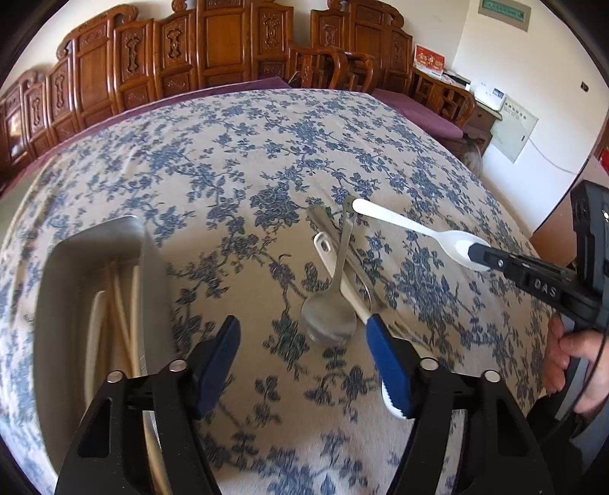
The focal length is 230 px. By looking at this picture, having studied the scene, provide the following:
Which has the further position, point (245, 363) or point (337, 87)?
point (337, 87)

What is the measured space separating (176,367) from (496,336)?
0.274 metres

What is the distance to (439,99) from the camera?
93.1 cm

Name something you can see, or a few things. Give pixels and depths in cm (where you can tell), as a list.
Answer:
- metal spoon (329, 316): 16.3 cm
- white ladle-like spoon (327, 251): 19.9 cm
- metal tray (57, 289)

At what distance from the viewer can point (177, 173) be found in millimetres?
256

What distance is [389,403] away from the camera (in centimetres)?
13.7

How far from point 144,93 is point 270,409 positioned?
1.311 meters

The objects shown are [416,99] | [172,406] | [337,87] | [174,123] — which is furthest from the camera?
[416,99]

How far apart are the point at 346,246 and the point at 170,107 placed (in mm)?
535

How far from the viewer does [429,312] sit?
18.6cm

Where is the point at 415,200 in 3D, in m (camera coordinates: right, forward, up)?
(0.146, 0.275, 0.076)

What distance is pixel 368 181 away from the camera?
282mm

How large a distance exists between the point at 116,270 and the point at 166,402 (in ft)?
0.583

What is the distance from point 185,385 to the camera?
0.213 feet

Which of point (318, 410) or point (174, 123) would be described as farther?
point (174, 123)

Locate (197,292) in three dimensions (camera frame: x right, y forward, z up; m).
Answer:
(-0.086, 0.174, -0.027)

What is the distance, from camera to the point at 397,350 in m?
0.084

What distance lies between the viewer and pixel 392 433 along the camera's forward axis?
12.6 centimetres
